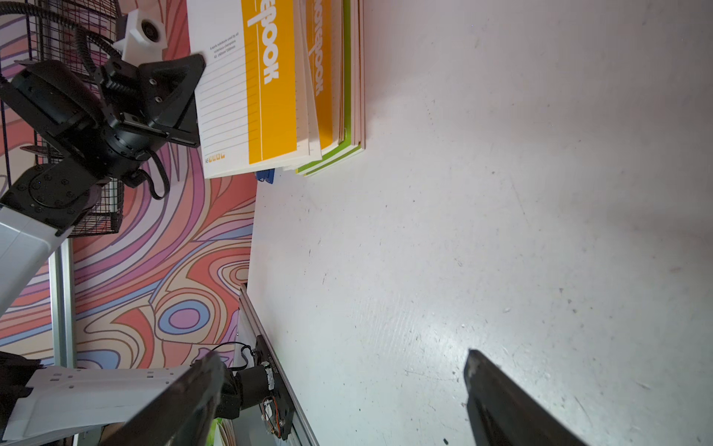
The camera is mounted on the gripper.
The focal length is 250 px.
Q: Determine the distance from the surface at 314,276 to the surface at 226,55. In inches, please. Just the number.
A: 11.1
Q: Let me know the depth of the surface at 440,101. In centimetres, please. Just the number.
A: 22.0
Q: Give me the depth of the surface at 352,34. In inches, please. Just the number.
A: 11.8
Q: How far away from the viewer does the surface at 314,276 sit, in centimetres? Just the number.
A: 38.9
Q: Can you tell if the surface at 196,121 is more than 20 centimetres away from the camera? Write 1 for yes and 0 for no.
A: 1
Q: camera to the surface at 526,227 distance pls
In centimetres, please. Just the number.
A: 16.4
